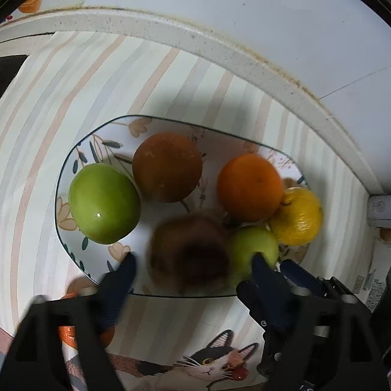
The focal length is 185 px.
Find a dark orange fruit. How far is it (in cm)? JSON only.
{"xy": [167, 167], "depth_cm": 12.3}
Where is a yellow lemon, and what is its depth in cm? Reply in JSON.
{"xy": [297, 216], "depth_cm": 15.2}
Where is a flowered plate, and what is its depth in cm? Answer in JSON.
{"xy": [92, 144], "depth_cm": 14.1}
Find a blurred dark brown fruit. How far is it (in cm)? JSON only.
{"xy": [188, 254], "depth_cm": 11.3}
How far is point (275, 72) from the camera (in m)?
0.176
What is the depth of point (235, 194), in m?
0.149
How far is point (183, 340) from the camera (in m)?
0.183
